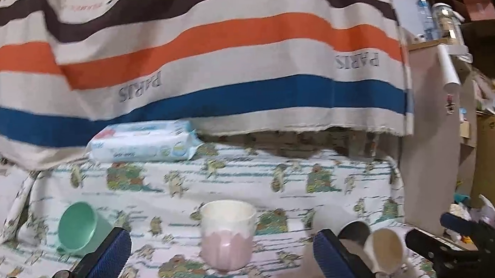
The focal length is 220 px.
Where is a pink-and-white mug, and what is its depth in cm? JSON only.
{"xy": [226, 240], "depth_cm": 28.2}
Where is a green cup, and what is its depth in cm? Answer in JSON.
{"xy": [79, 228], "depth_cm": 31.7}
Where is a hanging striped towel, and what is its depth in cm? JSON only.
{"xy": [186, 37], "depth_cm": 38.7}
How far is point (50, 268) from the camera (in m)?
0.24
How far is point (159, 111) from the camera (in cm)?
44.5
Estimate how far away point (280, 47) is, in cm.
37.0
